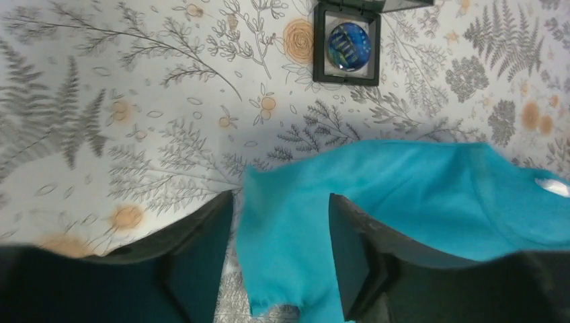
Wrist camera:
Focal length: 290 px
Prompt: What's the distance to the spot at (x=259, y=112) from the camera position? Use metres. Roughly is fine.
Response: 0.25 metres

Prompt: distance from camera to the round dark-blue brooch at pixel (x=348, y=42)? Use metres. Roughly is fine.
Response: 0.26 metres

Prompt: How far apart are the round dark-blue brooch at pixel (x=348, y=42) and the spot at (x=388, y=237) in real space, point to point? Use metres. Roughly is fine.
Response: 0.22 metres

Prompt: Nearer to camera: the spot at (x=388, y=237), or the spot at (x=419, y=208)?
Response: the spot at (x=388, y=237)

Prompt: Roughly how far is the spot at (x=324, y=91) from the spot at (x=419, y=208) in the actual scene? Use metres. Roughly is fine.
Response: 0.15 metres

